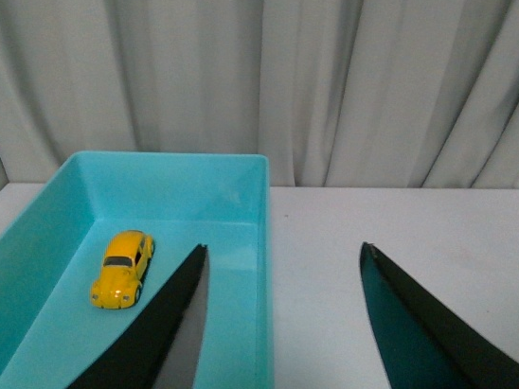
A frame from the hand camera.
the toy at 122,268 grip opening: 2 inches.
